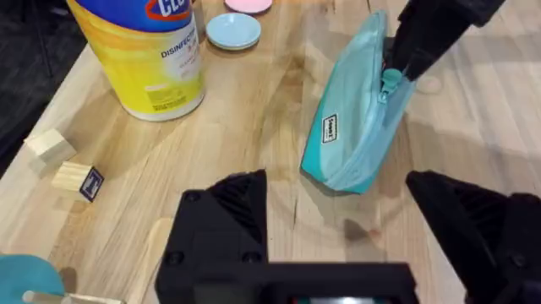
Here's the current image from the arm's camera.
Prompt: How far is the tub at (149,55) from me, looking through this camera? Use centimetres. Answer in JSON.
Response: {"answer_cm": 29.1}

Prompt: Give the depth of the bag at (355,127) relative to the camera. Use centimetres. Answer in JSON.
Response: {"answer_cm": 29.2}

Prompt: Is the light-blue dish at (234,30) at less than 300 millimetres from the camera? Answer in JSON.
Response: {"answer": false}

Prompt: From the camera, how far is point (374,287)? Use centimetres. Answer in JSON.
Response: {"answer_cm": 10.1}

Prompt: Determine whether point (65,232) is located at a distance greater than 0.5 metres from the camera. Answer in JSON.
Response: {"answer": false}

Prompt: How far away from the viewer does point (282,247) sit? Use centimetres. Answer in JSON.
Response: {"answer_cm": 30.3}

